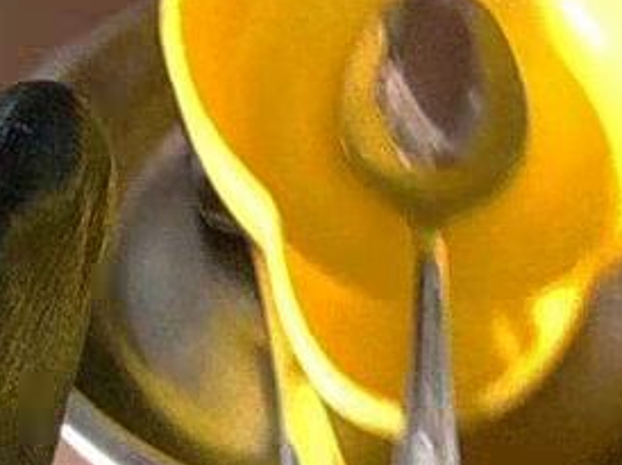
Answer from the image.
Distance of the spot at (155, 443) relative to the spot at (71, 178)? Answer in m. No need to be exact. 0.09 m.
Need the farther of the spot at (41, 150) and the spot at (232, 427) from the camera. The spot at (232, 427).
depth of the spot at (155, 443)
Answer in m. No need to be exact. 0.17 m.
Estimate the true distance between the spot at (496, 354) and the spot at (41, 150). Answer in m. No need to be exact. 0.08 m.
